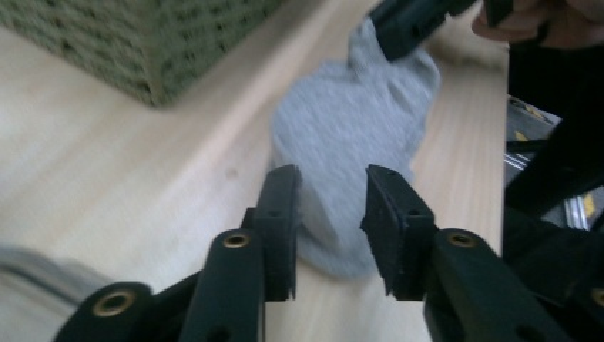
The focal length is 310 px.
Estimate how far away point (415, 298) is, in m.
0.08
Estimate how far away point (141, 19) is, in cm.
12.2
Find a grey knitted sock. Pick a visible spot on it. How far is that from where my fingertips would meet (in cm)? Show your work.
Where the fingertips would meet: at (328, 191), depth ≈ 11.4 cm
Grey knitted sock: at (349, 118), depth ≈ 15.8 cm
Ahead = object depth - fingertip depth = 15.8 - 11.4 = 4.4 cm
Right of the fingertips ≈ 1.5 cm
Down from the fingertips ≈ -3.4 cm
Distance = √(ahead² + right² + down²) = √(4.4² + 1.5² + (-3.4)²) = 5.8 cm
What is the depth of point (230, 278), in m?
0.06
